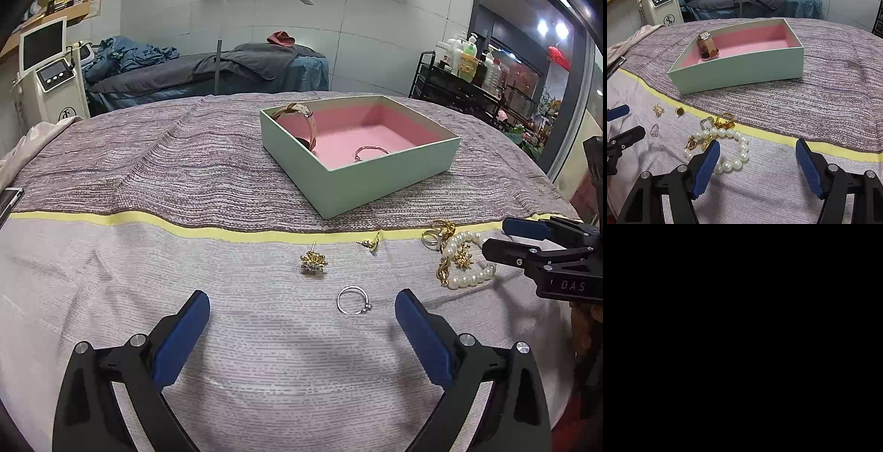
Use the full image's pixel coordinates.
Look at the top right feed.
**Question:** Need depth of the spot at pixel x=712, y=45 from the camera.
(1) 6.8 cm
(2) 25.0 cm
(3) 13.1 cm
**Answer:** (2)

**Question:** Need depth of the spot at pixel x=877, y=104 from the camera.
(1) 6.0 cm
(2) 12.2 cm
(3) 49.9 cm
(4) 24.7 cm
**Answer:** (2)

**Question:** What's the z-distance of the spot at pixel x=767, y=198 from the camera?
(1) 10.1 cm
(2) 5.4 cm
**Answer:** (1)

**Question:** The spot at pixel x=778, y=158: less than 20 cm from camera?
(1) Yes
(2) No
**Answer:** (1)

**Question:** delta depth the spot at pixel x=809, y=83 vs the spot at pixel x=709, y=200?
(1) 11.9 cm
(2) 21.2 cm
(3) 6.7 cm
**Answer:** (3)

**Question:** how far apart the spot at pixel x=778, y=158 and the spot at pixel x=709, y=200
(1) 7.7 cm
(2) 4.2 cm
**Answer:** (1)

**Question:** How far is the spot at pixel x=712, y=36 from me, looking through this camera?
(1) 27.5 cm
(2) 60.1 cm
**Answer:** (1)

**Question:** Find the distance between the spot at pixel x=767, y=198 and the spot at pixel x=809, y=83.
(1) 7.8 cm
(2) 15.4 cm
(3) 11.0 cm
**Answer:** (2)

